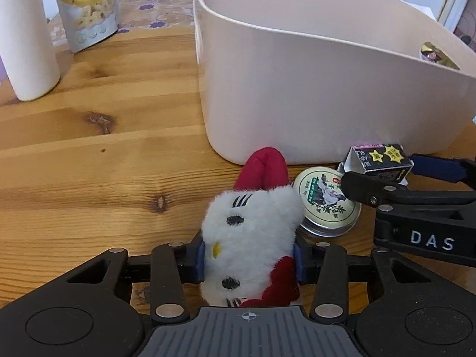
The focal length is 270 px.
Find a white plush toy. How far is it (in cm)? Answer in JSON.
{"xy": [247, 238], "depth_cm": 11.2}
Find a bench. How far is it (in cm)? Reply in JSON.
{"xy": [87, 162], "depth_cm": 18.9}
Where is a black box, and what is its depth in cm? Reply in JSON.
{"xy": [381, 160], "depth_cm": 18.0}
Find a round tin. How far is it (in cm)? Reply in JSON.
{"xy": [326, 204], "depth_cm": 17.1}
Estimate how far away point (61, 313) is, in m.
0.050
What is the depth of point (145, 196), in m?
0.179
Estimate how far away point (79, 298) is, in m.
0.057
